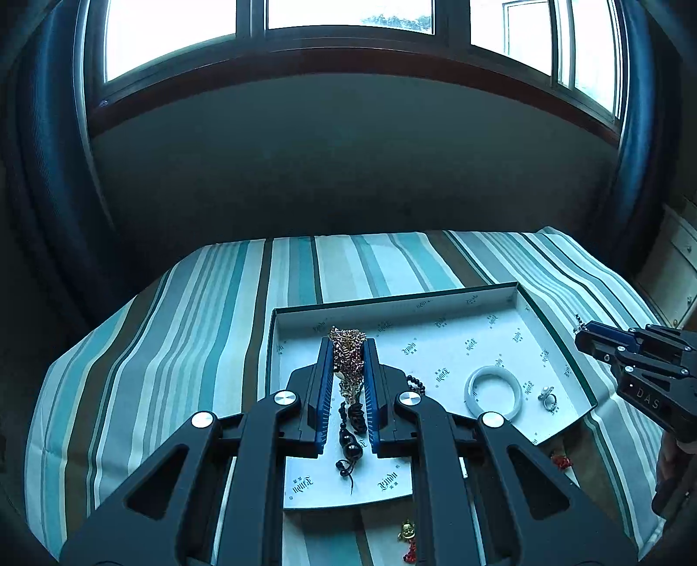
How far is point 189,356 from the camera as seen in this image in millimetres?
280

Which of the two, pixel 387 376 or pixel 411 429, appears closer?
pixel 411 429

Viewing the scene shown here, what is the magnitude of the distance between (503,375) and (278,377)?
0.24 m

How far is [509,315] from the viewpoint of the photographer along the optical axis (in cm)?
32.3

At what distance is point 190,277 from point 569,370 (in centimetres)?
58.7

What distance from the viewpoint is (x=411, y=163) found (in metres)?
0.66

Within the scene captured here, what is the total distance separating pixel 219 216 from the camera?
66.6cm

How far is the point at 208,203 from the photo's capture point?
2.086 ft

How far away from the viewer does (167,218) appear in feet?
2.07

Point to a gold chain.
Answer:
(347, 353)

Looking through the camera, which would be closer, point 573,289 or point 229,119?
point 573,289

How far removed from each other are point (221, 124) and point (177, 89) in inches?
6.53

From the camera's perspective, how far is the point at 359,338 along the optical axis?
129mm

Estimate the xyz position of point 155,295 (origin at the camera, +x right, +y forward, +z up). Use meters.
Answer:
(-0.347, 0.392, -0.024)

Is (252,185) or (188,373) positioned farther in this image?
(252,185)

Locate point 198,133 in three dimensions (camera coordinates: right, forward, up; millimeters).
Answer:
(-370, 511, 368)

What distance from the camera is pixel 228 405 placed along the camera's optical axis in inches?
9.20

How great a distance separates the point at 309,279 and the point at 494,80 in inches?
28.94
